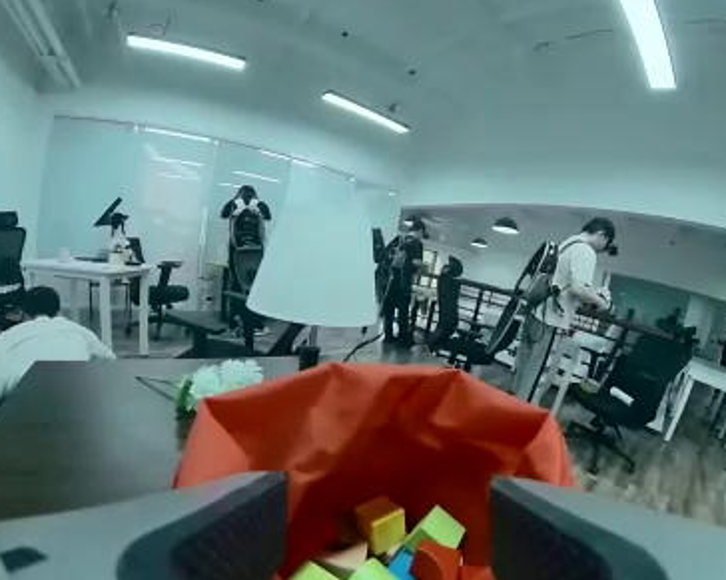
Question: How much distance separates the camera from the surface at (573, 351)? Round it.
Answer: ~2.0 m

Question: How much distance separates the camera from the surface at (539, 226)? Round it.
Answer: ~4.4 m

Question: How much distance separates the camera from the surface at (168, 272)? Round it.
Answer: ~3.0 m

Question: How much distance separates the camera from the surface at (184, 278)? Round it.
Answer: ~3.8 m

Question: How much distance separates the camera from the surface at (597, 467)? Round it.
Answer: ~1.4 m

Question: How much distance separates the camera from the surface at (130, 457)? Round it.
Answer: ~0.3 m

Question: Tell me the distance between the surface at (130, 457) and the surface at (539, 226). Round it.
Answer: ~5.3 m

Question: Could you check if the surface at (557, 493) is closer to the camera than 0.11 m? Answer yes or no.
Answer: Yes

